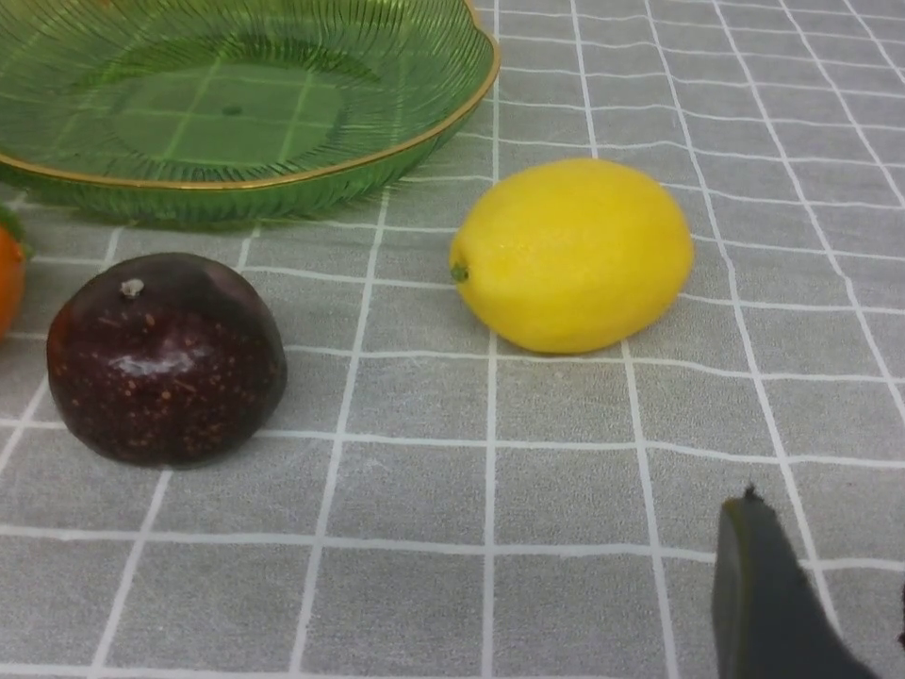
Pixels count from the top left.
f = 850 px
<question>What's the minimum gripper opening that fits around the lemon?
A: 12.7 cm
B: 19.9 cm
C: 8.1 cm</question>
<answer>C: 8.1 cm</answer>
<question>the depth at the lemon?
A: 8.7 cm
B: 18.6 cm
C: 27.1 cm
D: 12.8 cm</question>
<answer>C: 27.1 cm</answer>
